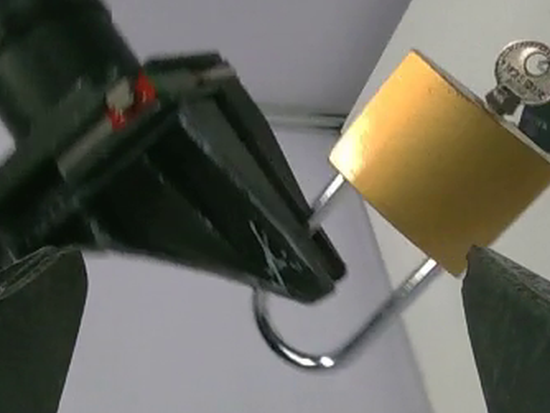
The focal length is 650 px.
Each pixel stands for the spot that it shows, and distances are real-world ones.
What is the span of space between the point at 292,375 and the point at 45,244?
579mm

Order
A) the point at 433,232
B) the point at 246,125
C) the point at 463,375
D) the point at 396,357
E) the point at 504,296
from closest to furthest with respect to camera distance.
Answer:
the point at 504,296 → the point at 433,232 → the point at 246,125 → the point at 463,375 → the point at 396,357

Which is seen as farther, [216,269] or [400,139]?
[216,269]

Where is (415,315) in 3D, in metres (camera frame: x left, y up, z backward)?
(-0.175, -0.135, -0.810)

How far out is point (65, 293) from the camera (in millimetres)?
137

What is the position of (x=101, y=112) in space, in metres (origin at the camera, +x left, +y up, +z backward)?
(0.055, 0.030, -0.205)

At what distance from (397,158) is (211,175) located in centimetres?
6.1

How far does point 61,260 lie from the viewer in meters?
0.14

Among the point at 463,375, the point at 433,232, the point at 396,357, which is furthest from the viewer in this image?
the point at 396,357

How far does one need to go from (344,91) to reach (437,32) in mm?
255

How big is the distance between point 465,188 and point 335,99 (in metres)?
0.85

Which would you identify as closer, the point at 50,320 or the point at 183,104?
the point at 50,320

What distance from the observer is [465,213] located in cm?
19.4

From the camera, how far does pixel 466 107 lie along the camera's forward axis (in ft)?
0.62

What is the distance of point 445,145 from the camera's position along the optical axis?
0.19 meters

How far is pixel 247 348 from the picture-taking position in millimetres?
785

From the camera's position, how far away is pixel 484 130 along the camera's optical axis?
7.42 inches

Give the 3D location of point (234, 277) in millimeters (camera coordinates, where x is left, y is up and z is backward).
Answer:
(14, -25, -230)

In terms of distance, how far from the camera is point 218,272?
0.23 metres

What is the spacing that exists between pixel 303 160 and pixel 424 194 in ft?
2.65

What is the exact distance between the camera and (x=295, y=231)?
0.22 m

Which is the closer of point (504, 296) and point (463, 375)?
point (504, 296)

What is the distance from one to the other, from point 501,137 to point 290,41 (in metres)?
0.75
